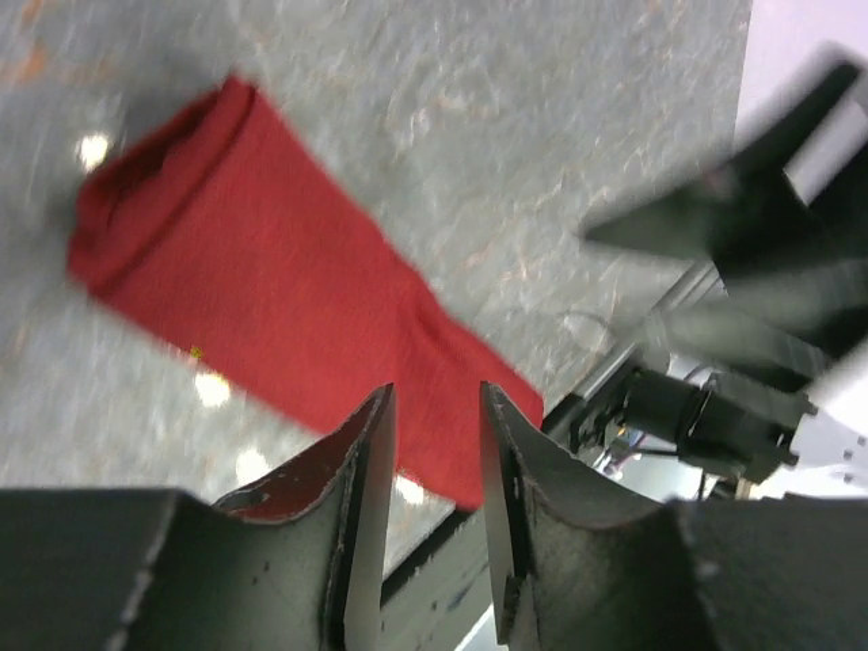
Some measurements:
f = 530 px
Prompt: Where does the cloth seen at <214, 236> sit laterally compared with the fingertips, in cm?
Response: 6.7 left

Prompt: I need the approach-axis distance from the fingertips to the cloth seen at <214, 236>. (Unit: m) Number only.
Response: 0.042

